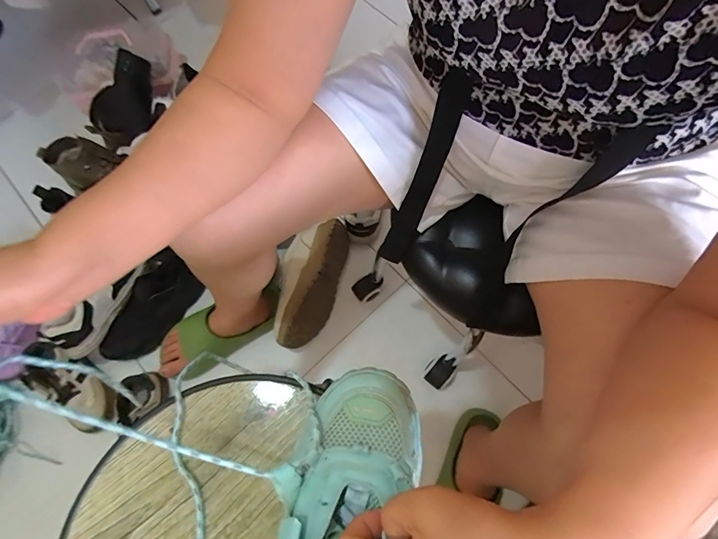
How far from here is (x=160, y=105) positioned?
2.464ft

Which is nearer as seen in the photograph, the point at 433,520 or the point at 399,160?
the point at 433,520

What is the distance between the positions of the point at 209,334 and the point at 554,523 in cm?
64.7

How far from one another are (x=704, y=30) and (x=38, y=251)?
1.289 ft

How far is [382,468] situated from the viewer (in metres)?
0.264

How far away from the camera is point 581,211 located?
38.0 centimetres

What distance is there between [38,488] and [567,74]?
0.956 meters

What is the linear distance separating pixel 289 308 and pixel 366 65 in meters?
0.416

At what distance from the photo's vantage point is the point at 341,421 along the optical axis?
28.6 cm

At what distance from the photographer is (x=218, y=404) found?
34.1cm

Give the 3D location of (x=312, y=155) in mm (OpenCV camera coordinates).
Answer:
(-46, -114, 391)

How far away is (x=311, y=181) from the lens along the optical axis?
405 mm

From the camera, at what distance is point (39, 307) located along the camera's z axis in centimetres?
25.5

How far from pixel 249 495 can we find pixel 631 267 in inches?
14.65

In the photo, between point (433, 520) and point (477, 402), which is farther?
point (477, 402)

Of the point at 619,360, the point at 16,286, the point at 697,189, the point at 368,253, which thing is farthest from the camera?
the point at 368,253

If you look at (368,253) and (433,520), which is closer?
(433,520)

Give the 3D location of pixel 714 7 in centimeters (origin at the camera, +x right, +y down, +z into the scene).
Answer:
(16.9, -12.5, 18.6)

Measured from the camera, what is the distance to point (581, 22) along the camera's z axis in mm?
220

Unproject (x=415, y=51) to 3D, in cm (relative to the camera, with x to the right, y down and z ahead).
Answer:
(6.2, -23.9, 43.0)

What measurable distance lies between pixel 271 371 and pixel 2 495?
19.44 inches

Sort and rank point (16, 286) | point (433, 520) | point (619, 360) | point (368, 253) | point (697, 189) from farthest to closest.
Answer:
1. point (368, 253)
2. point (697, 189)
3. point (619, 360)
4. point (16, 286)
5. point (433, 520)

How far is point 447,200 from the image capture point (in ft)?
1.565
